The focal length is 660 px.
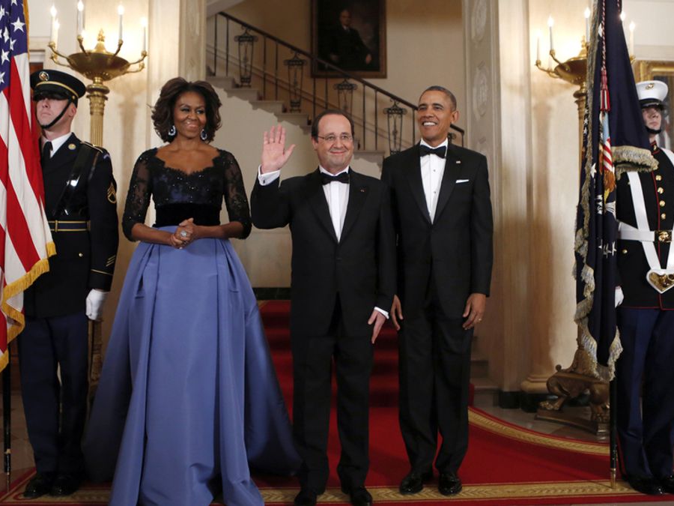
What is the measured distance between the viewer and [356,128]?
9258 millimetres

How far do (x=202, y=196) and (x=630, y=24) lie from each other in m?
3.75

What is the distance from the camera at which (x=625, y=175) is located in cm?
322

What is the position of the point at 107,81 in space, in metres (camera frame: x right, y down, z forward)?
(-1.55, -1.16, 4.47)

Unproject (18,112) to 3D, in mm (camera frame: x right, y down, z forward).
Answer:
(-1547, -683, 3213)

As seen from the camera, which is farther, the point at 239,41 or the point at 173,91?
the point at 239,41

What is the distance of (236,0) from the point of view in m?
7.51

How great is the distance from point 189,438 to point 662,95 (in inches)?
110

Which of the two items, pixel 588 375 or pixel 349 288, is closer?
pixel 349 288

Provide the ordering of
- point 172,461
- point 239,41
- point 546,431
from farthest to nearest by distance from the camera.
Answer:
point 239,41 > point 546,431 > point 172,461

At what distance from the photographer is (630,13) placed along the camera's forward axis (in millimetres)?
5221

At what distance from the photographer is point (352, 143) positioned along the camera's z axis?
114 inches

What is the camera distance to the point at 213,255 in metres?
2.95

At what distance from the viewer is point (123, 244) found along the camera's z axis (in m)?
4.62

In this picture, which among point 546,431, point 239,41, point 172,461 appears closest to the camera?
point 172,461

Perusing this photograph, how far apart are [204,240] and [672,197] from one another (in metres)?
2.22

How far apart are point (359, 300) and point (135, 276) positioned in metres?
1.00

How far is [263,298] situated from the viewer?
6503 mm

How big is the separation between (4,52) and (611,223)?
3053 millimetres

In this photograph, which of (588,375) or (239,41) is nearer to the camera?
(588,375)

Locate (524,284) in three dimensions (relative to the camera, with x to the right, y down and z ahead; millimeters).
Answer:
(1377, 231, 4865)

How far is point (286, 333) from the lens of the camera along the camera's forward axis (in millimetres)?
5468

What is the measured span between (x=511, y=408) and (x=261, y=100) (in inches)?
189
